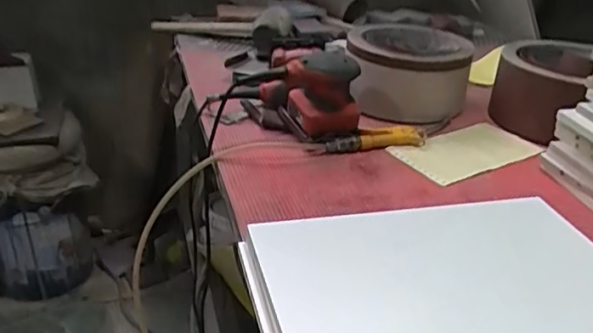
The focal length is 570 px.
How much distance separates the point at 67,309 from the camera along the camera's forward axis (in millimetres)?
1668

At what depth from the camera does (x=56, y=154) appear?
4.939ft

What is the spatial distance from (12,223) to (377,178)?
3.568 ft

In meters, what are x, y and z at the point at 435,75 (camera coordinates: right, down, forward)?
(0.250, -0.164, 1.032)

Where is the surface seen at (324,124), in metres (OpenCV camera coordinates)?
(0.045, -0.067, 0.917)

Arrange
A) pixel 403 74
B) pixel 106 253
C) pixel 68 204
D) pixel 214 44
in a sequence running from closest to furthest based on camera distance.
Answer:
pixel 403 74, pixel 214 44, pixel 68 204, pixel 106 253

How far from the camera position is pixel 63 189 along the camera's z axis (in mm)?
1549

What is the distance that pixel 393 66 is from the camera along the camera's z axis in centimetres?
99.2

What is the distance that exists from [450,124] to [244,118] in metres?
0.372

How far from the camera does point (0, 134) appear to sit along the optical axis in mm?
1476

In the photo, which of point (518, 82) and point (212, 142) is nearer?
point (212, 142)

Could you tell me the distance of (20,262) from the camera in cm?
157.8

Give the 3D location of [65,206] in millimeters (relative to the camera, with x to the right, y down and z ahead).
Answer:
(-627, 107, 1560)

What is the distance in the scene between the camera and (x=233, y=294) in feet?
5.424

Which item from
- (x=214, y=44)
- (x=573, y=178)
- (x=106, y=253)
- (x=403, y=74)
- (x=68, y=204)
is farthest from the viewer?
(x=106, y=253)

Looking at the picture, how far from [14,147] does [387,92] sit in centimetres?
102.4

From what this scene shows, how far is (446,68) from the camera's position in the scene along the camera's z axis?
1.034 metres

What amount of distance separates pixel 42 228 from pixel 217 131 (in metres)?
0.848

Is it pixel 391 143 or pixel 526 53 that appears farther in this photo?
pixel 526 53

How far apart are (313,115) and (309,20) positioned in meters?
0.740

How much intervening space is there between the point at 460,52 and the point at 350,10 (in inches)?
24.64

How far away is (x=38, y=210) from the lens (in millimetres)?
1497
